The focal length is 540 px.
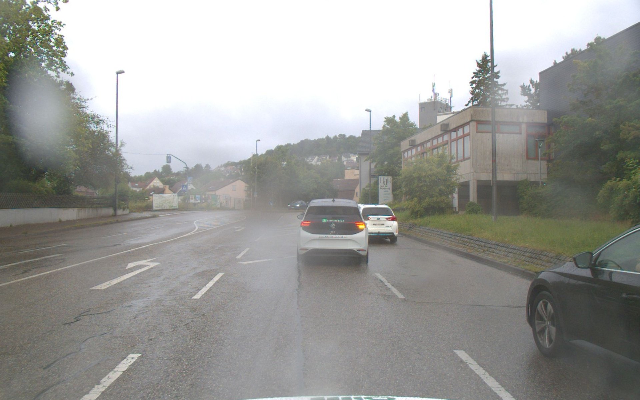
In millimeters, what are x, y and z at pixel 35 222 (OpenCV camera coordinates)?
(-15250, 1296, 28364)

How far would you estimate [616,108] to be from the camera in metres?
22.9

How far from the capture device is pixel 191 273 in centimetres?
1133

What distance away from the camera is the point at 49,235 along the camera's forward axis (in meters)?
23.7

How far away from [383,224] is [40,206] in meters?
19.7

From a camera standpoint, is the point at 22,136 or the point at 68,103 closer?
the point at 22,136

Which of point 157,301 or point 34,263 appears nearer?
point 157,301

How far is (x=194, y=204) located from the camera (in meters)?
70.0

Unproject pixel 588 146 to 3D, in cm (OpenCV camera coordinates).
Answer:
(1222, -224, 2495)

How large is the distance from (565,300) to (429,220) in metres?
19.4

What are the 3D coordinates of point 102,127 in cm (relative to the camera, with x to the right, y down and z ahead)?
(-1556, -464, 3767)

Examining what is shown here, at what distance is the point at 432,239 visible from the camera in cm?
2039

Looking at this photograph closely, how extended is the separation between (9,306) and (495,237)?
12.8 metres

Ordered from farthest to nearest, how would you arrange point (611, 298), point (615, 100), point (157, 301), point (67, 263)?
point (615, 100)
point (67, 263)
point (157, 301)
point (611, 298)

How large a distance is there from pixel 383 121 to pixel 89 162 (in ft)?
104

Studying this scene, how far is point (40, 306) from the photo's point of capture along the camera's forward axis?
24.8 feet

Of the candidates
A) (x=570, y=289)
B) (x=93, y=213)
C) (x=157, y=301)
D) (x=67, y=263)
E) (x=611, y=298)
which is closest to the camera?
(x=611, y=298)

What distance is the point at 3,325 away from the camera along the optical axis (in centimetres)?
652

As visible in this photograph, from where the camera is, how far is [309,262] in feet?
42.5

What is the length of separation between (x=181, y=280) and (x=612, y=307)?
25.5 feet

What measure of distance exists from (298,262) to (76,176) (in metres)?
28.5

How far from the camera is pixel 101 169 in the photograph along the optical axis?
3773 centimetres

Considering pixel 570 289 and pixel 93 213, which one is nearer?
pixel 570 289
